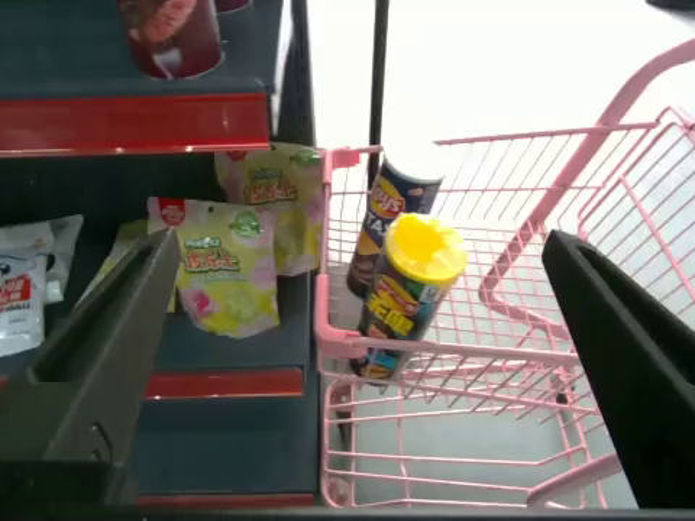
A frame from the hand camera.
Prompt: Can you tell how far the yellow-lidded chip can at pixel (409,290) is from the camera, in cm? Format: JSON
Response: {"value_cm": 39.6}

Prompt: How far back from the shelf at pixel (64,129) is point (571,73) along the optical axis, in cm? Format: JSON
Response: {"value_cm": 206.3}

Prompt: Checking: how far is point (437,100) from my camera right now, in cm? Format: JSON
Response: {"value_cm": 222.3}

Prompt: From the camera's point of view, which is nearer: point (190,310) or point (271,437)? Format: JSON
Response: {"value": "point (190,310)"}

